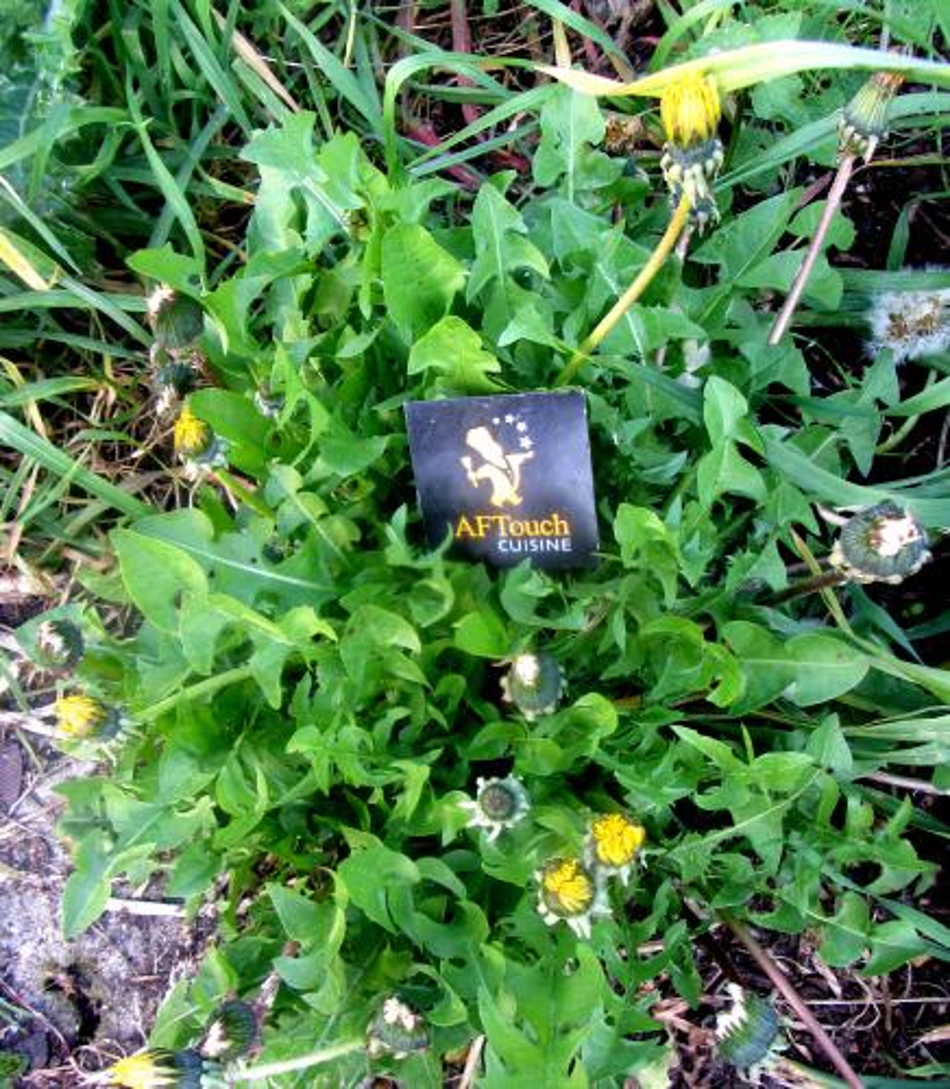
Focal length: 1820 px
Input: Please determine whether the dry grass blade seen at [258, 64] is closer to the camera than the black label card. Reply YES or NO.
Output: NO
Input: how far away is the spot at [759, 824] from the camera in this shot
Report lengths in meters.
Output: ~0.529 meters
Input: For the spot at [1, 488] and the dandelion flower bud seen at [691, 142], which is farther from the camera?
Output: the spot at [1, 488]
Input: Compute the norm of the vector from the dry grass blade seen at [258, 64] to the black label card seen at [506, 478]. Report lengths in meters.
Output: ~0.239 meters
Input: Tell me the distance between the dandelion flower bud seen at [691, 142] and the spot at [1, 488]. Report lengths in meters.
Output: ~0.354 meters
